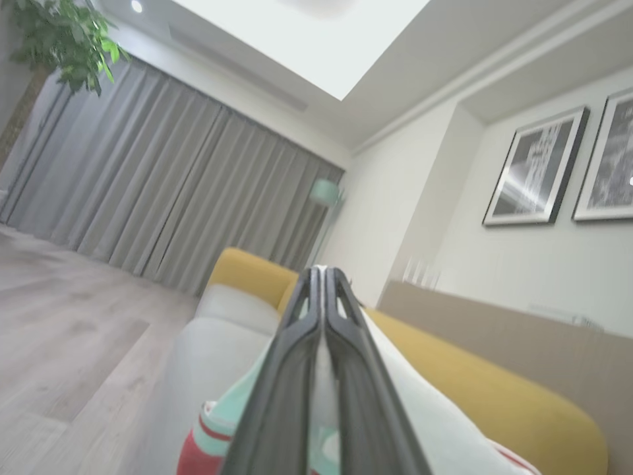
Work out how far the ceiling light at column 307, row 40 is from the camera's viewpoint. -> About 257.4cm from the camera.
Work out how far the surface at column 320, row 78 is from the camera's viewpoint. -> About 293.3cm from the camera.
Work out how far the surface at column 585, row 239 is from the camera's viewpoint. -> About 127.1cm from the camera.
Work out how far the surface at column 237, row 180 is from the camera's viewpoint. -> About 360.4cm from the camera.
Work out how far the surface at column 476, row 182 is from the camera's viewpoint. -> About 206.3cm from the camera.
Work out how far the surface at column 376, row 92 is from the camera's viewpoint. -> About 285.5cm from the camera.
